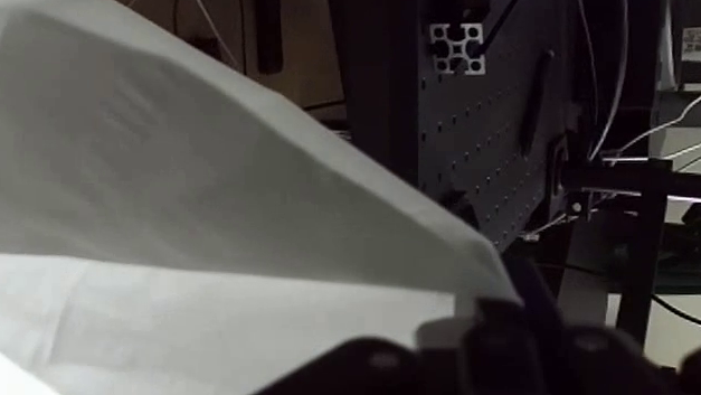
Query: The dark perforated plate at column 488, row 134 or the spot at column 645, row 74, farther from camera?
Result: spot at column 645, row 74
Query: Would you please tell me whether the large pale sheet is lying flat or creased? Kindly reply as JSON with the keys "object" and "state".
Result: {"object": "large pale sheet", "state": "creased"}
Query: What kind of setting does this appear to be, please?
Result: An indoor workshop or lab area
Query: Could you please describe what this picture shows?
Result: A large pale, creased sheet of paper or fabric fills the left side of the view, with dark gripper parts along the bottom and a dark panel full of holes, a metal profile end and loose cables behind it.
Query: Could you estimate how far the spot at column 391, row 363 is from the camera? Report lengths in m. Round it.
Result: 0.12
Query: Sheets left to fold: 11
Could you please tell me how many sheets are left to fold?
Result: There are 11 sheets left to fold.
